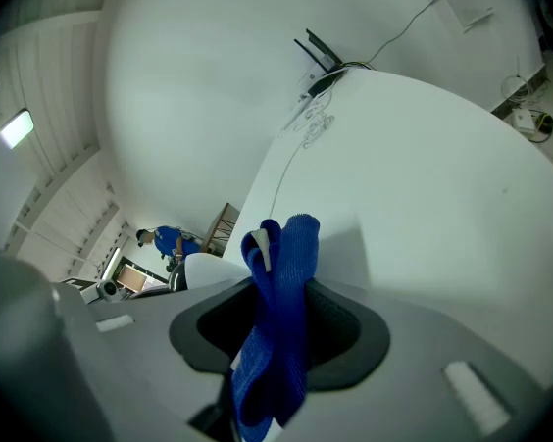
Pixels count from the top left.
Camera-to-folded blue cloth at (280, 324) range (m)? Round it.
0.09

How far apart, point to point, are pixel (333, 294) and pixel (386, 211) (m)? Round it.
0.07

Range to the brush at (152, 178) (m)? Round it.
Not in this picture

